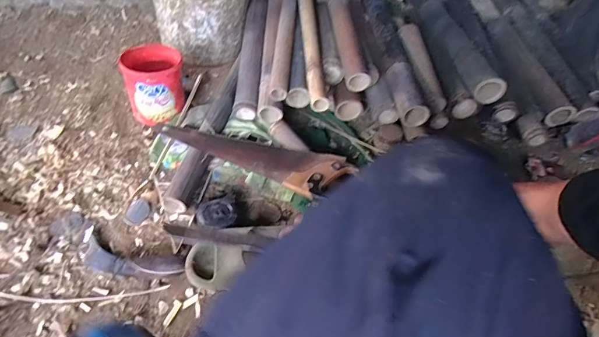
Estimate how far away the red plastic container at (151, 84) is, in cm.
97.6
